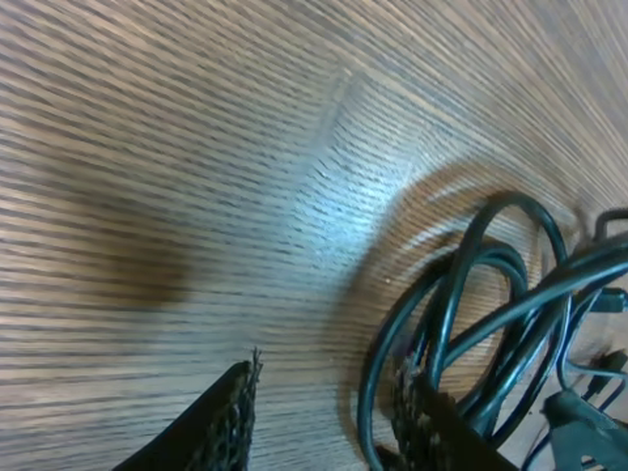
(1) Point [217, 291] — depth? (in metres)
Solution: Roughly 0.108 m.
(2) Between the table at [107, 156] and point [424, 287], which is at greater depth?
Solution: Point [424, 287].
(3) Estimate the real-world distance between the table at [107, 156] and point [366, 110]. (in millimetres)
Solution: Roughly 65 mm.
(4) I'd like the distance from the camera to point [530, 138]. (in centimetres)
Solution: Roughly 16.6 cm.
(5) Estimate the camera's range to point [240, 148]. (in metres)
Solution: Roughly 0.098 m.
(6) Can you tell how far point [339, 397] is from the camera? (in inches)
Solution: Roughly 6.0 in.
